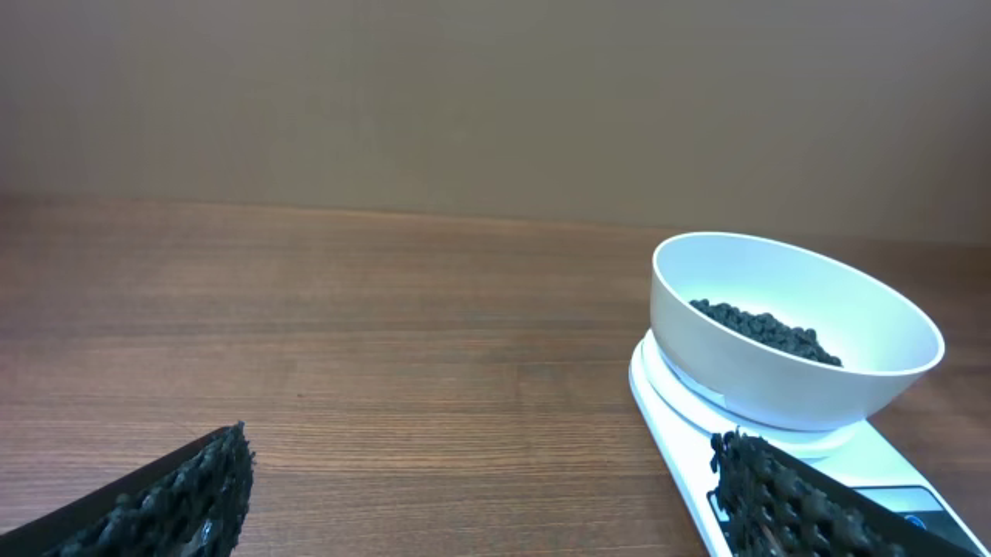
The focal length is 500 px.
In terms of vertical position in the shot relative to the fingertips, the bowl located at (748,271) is further up.
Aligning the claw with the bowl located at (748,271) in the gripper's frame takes 19.7 cm to the right and 9.5 cm down.
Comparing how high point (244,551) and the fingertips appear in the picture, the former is lower.
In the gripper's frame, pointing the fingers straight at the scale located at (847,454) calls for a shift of 21.6 cm to the right and 15.9 cm down.
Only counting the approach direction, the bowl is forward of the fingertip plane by 28.5 cm.
